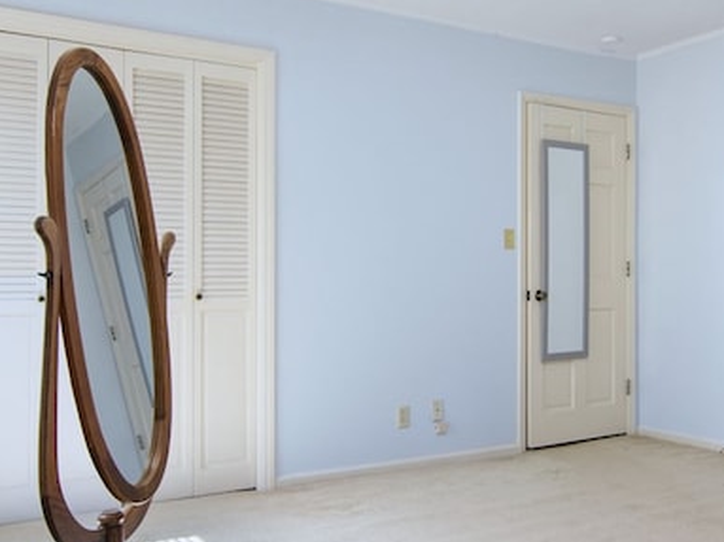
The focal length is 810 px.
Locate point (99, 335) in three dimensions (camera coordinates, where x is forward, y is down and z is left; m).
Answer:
(2.20, 0.17, 0.68)

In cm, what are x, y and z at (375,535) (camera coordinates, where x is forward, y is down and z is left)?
(322, 105, -5)

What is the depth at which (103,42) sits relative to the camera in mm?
3652

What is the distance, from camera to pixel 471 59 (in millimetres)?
4528

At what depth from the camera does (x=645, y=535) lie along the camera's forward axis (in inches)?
122

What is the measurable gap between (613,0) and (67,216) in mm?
3086

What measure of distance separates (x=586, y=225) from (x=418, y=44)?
4.99ft

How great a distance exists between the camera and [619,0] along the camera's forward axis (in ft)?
13.4

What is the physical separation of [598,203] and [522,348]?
1074 millimetres

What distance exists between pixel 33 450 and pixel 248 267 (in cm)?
120

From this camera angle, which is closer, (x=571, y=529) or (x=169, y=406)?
(x=169, y=406)

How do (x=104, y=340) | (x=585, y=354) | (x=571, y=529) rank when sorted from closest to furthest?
(x=104, y=340) → (x=571, y=529) → (x=585, y=354)

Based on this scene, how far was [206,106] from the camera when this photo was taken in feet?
12.7

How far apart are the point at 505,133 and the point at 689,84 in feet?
4.00

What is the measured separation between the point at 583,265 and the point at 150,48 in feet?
8.93

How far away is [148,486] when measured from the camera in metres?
2.30

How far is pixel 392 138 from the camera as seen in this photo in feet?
14.0

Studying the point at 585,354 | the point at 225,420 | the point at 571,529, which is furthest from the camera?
the point at 585,354

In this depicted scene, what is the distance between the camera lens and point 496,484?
3948 mm

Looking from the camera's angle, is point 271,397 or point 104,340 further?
point 271,397

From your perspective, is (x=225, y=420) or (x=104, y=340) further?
(x=225, y=420)

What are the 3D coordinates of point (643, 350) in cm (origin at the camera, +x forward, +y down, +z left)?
(505, 51, -181)

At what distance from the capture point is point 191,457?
12.6 ft
